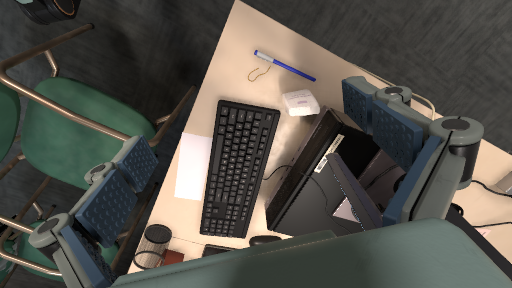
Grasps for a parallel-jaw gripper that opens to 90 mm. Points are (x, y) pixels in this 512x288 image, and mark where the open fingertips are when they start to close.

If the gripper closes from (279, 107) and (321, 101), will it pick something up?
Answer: Yes

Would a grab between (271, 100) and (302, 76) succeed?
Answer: No

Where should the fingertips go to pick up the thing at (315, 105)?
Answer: [[280, 110], [320, 99]]

